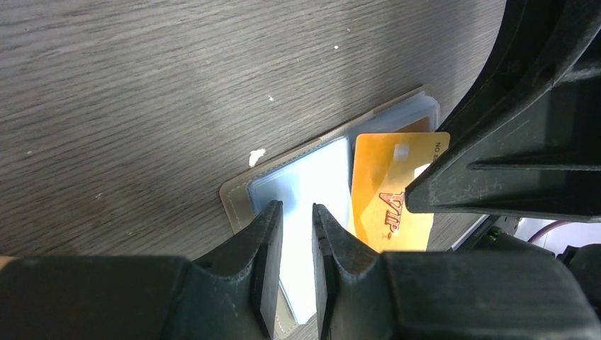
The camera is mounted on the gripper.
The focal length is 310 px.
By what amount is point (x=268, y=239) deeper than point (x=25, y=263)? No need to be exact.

about 0.06 m

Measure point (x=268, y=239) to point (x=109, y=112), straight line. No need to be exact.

about 0.07 m

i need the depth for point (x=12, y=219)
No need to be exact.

about 0.09 m

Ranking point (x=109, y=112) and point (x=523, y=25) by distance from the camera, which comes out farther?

point (x=523, y=25)

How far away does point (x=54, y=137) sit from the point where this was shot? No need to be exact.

about 0.09 m

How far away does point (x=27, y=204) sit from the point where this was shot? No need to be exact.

about 0.10 m

